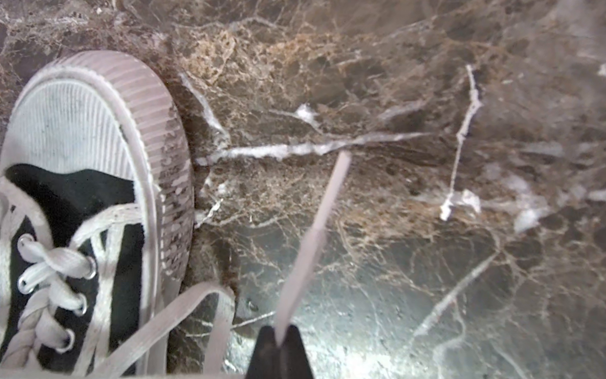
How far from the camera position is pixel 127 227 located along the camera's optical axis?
138mm

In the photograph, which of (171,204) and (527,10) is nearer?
(527,10)

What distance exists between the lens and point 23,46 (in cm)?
18.3

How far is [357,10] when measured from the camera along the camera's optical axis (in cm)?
13.6

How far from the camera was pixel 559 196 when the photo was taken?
0.433 ft

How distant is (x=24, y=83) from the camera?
0.615 feet

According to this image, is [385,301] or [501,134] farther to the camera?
[385,301]

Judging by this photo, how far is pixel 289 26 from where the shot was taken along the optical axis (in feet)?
0.474

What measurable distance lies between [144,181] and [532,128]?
0.482 ft

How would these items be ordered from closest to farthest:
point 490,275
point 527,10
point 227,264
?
point 527,10 < point 490,275 < point 227,264

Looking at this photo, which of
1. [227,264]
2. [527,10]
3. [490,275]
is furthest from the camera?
[227,264]

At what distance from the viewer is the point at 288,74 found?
148mm

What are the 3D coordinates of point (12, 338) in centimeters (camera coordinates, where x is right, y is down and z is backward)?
(-11.9, 5.6, -14.3)

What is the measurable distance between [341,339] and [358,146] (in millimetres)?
80

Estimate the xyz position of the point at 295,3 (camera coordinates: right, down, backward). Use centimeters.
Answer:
(-0.3, -7.4, -14.2)

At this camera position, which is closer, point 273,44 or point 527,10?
point 527,10

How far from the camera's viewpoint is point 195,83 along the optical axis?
0.527 feet

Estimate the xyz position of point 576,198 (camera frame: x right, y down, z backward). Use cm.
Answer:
(9.5, 0.2, -13.1)

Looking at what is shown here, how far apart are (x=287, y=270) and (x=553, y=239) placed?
0.336ft

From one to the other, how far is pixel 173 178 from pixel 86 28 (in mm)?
98

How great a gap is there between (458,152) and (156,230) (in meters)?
0.123

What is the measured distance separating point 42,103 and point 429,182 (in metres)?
0.161

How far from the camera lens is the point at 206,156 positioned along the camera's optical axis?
0.166 m
